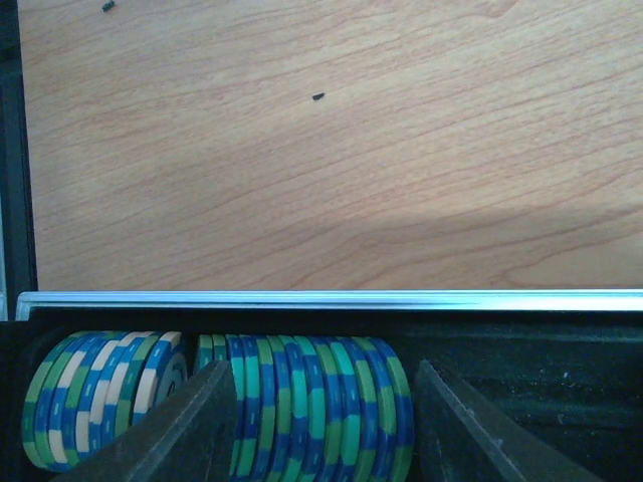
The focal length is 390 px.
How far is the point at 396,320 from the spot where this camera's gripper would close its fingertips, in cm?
2.5

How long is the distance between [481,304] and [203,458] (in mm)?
70

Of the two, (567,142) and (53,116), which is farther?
(53,116)

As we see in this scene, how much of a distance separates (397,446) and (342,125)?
0.342ft

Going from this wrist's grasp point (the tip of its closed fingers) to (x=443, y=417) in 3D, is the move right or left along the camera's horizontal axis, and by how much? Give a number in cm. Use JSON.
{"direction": "right", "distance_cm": 2.3}

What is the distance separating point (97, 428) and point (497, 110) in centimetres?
15.0

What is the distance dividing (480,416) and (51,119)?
0.641ft

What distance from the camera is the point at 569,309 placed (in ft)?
0.295

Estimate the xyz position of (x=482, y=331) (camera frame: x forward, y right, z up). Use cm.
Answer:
(9.8, 4.1, -2.2)

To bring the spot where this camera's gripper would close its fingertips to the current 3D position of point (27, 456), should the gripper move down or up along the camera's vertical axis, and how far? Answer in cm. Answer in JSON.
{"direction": "down", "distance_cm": 2.3}

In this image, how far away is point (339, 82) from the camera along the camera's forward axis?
14.5 centimetres

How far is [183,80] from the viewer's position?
15.9 cm

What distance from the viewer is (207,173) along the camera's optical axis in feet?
0.493

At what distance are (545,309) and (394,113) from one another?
8.2cm

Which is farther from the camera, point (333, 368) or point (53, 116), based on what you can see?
point (53, 116)

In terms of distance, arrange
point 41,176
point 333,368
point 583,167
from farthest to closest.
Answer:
1. point 41,176
2. point 583,167
3. point 333,368

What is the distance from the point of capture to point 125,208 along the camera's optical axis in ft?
0.509

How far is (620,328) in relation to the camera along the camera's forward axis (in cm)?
9.3

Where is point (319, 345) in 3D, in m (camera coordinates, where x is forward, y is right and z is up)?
(0.100, 0.000, -0.026)

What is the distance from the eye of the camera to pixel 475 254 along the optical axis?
12.7 cm

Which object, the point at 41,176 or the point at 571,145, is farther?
the point at 41,176

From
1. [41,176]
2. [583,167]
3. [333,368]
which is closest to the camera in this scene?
[333,368]

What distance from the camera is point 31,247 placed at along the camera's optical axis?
0.167 m

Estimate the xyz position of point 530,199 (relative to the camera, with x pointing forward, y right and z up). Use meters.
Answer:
(0.126, 0.069, 0.014)

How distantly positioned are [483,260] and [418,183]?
0.109 feet

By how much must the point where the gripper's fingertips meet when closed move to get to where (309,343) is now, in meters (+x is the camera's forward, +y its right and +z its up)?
(0.005, -0.003, 0.009)

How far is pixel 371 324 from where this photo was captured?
0.342ft
